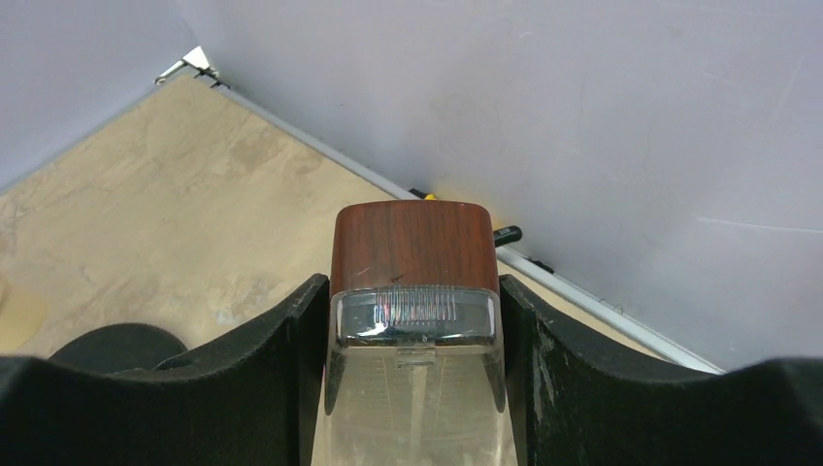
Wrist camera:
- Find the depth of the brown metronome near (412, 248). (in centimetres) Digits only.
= 10.8
